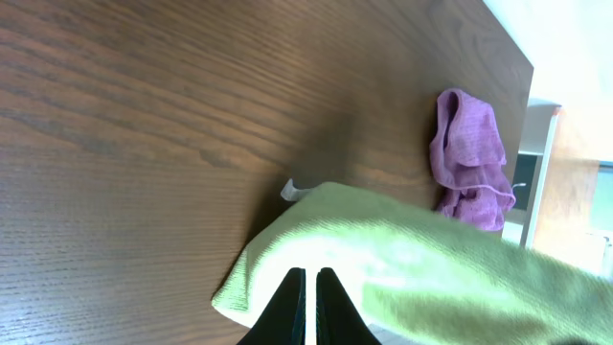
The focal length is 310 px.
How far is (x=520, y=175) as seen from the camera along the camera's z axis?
1066 mm

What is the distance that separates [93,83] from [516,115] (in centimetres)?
87.5

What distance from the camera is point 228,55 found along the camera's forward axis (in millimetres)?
258

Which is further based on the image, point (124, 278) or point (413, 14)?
point (413, 14)

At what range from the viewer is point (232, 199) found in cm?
28.1

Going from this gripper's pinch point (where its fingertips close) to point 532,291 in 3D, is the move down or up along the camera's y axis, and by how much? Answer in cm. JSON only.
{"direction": "down", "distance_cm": 2.9}

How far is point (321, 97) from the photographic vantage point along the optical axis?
0.33 meters

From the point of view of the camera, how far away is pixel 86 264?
21.3cm

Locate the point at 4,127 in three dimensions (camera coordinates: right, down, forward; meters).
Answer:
(-0.175, -0.026, 0.176)

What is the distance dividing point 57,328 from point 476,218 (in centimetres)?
60.5

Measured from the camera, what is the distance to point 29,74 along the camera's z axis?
180 mm

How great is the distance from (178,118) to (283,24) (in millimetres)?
132

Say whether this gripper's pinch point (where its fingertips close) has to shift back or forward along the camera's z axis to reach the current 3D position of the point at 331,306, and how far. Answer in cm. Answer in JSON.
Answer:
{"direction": "back", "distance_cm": 2.8}

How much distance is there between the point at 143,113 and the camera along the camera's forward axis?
222mm

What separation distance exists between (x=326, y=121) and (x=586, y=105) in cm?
112.0

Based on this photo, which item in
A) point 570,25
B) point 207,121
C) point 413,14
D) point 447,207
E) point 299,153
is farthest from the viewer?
point 570,25

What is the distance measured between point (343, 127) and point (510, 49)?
553 millimetres

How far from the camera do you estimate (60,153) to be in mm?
195

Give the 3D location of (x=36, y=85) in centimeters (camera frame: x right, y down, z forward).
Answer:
(-16.2, -5.2, 18.3)

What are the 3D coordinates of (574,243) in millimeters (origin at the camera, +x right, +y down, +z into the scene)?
(1409, 376, 1636)

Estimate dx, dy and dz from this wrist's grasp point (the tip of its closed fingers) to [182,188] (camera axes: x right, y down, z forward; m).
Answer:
(-0.101, -0.022, 0.154)

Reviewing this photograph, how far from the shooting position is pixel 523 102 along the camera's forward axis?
78.8cm

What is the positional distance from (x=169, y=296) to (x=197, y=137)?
0.437 ft

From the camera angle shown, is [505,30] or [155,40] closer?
[155,40]

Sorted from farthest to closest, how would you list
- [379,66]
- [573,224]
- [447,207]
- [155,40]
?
[573,224] → [447,207] → [379,66] → [155,40]

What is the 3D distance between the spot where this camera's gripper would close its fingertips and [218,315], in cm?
23.4

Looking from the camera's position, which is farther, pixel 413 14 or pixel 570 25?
pixel 570 25
